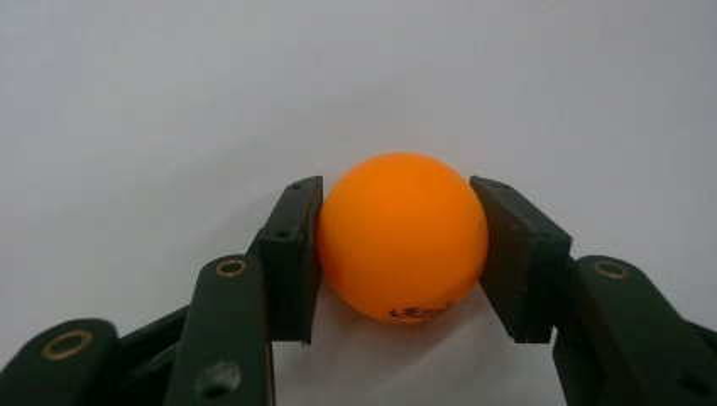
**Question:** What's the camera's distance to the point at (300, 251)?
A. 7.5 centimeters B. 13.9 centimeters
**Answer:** A

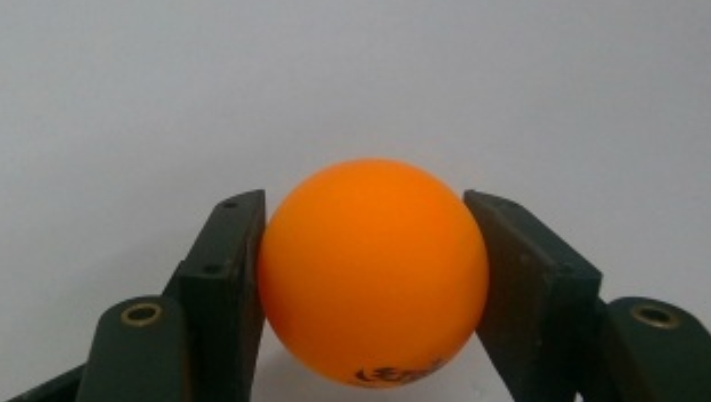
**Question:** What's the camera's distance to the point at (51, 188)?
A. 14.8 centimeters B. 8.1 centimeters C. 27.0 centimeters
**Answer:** A

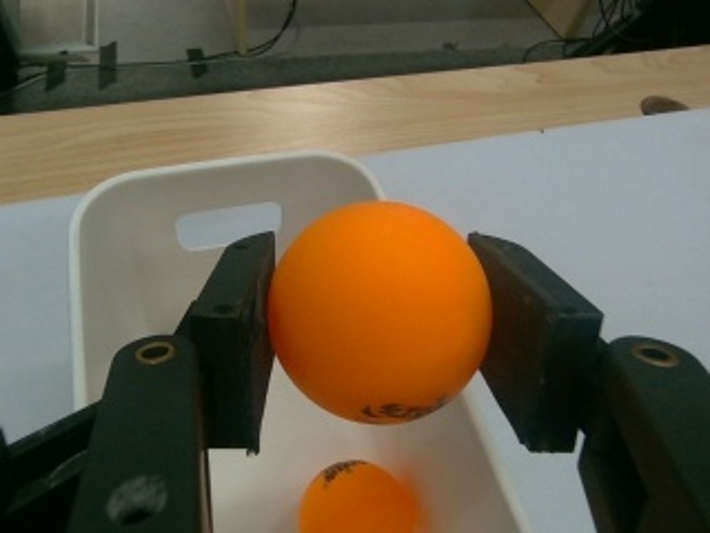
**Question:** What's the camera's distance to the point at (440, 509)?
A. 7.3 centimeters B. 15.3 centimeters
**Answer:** B

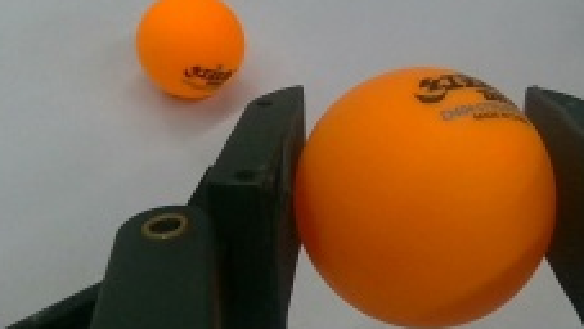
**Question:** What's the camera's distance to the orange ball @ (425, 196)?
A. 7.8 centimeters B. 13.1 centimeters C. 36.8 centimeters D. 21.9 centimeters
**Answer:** A

